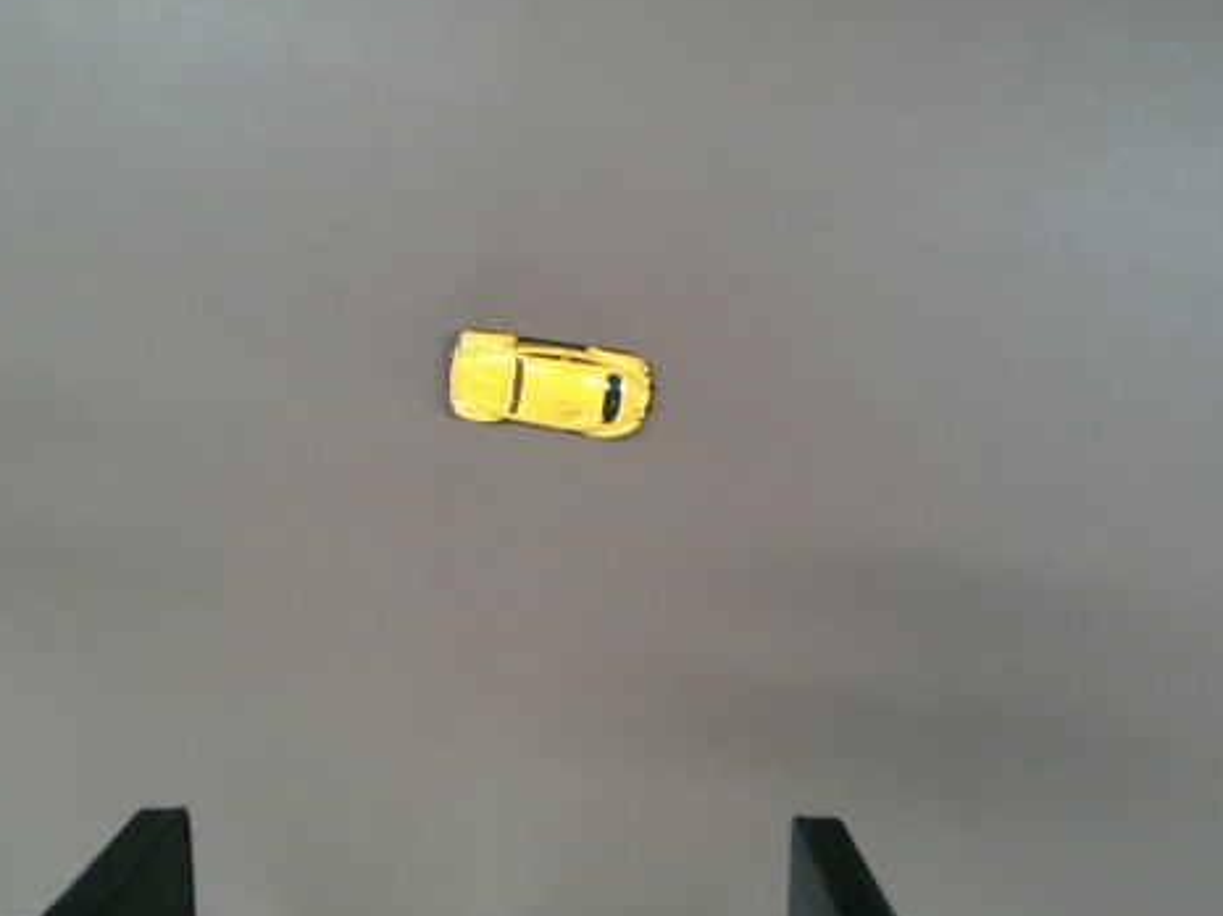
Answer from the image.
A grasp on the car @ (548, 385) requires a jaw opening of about 0.05 metres.
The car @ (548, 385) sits 0.52 metres from the camera.
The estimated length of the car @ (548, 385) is 0.11 metres.
